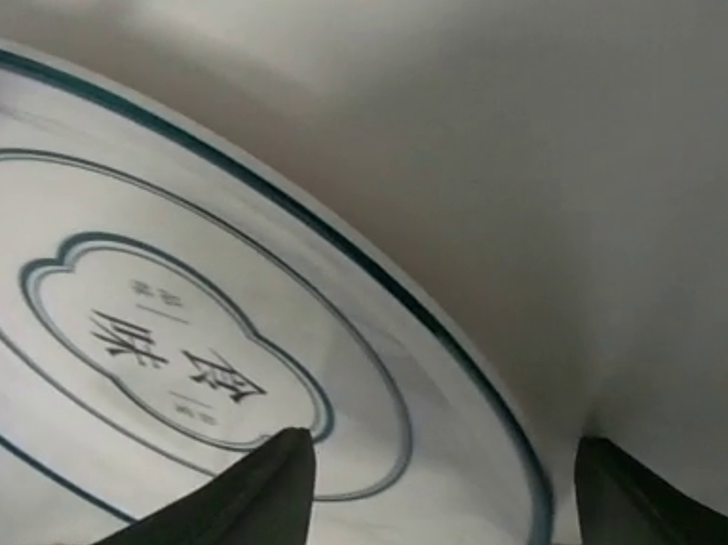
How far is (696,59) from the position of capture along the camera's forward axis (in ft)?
0.262

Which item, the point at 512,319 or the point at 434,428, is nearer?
the point at 512,319

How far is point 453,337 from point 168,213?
2.12 inches

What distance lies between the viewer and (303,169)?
0.117m

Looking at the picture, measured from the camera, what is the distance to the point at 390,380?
0.145 metres

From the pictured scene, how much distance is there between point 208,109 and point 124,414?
0.397 feet

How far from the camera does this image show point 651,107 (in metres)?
0.086

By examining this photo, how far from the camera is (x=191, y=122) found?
0.392ft

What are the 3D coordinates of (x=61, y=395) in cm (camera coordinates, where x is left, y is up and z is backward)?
(8.4, -3.5, -21.7)

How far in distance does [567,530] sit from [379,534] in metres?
0.057

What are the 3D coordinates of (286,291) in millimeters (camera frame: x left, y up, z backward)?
(14, -4, -138)

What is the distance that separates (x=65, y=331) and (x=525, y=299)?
4.75 inches

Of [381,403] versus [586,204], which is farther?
[381,403]

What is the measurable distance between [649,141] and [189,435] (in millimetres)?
154

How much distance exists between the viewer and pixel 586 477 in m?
0.132

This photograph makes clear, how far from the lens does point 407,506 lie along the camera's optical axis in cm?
18.2

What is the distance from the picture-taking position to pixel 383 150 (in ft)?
0.357

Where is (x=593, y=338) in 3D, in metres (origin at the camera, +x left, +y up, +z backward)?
(-0.037, -0.011, -0.117)

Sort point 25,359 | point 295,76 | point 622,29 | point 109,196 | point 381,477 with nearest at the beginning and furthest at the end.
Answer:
point 622,29 → point 295,76 → point 109,196 → point 381,477 → point 25,359

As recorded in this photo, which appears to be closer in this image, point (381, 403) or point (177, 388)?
point (381, 403)

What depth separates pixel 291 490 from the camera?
0.131 m

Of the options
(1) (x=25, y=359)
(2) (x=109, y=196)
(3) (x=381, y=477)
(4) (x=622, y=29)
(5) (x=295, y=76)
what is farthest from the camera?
(1) (x=25, y=359)

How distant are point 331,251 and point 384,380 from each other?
3.6cm
